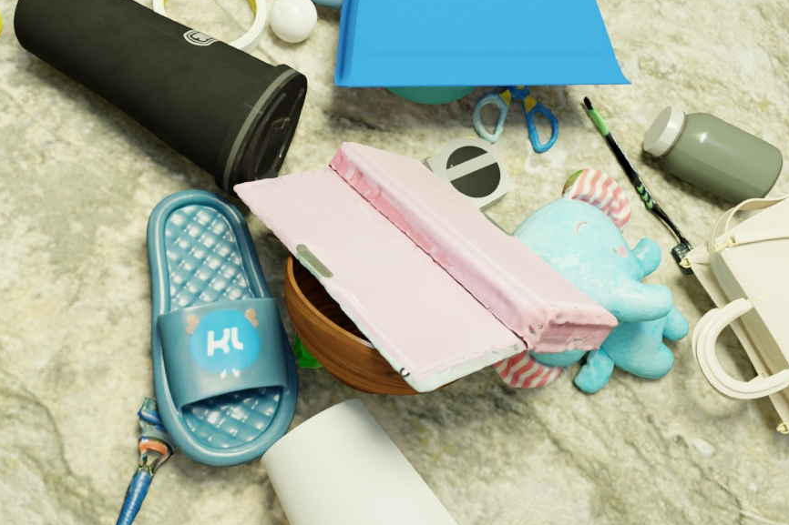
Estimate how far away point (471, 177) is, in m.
0.70
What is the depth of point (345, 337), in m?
0.54
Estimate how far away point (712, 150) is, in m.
0.71
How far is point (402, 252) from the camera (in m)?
0.55
